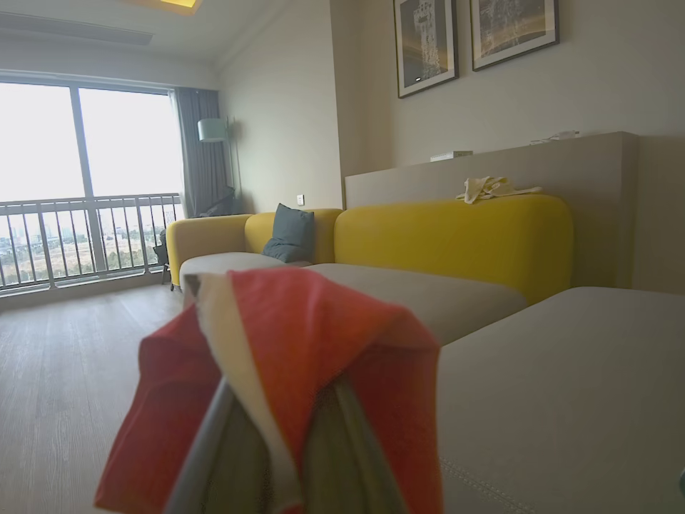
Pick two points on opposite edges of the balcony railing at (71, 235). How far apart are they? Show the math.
Real size: about 73.8 cm
Edge pixels: (69, 198), (74, 280)
Size in pixels = sqrt((74 - 69)^2 + (280 - 198)^2) = 82 px
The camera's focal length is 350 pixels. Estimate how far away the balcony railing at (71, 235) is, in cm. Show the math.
Distance from the camera = focal length * real size / size in pixels = 350 * 73.8 / 82 = 315.0 cm
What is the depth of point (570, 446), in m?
0.43
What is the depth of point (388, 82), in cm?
226.6
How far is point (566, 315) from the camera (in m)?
0.84
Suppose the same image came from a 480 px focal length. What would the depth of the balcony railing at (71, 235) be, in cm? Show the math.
Distance from the camera = focal length * real size / size in pixels = 480 * 73.8 / 82 = 432.0 cm
